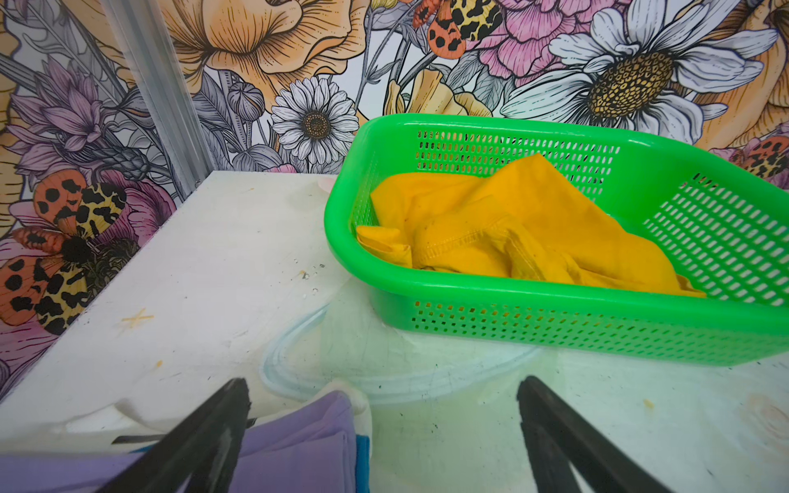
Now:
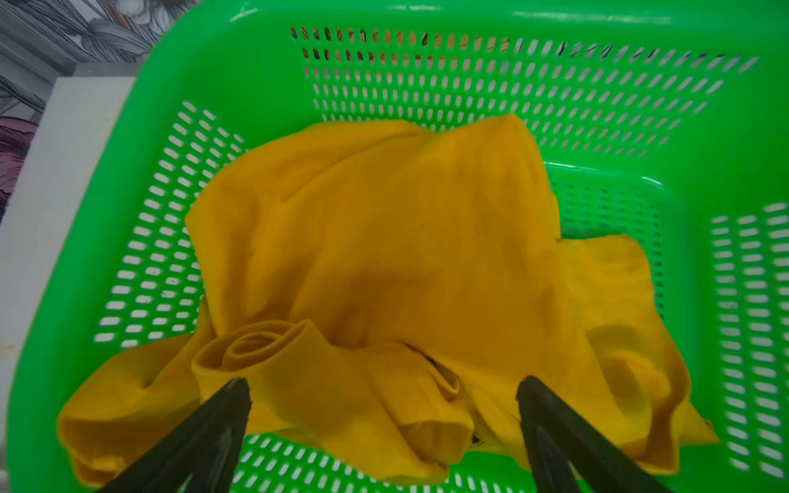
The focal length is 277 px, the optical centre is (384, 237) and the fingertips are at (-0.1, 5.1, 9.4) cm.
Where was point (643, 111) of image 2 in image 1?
[586, 174]
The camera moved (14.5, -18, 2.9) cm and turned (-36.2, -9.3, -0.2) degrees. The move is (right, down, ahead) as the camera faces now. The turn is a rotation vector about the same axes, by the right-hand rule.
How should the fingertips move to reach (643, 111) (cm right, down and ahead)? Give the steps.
Match in image 1: (586, 174)
Lens distortion: small
Without the rotation = (586, 174) rotated by (36.2, 9.3, 0.2) degrees = (817, -131)
Parallax in y = -131 − 111 = -242 px
Pixels from centre = -131 − 237 = -368 px
Depth = (focal length × move down − pixels from centre × move ahead) ÷ parallax = (277 × (-18) − (-368) × 2.9) ÷ (-242) = (-4986 − (-1067.2)) ÷ (-242) = -3918.8 ÷ (-242) = 16.2 cm
Right of the camera ≈ 15.2 cm
Down from the camera ≈ -6.9 cm
Offset = (right, down, depth) − fingertips = (15.2, -6.9, 16.2) − (-0.1, 5.1, 9.4) = (15.3, -12.0, 6.8) cm
Between the fingers? no
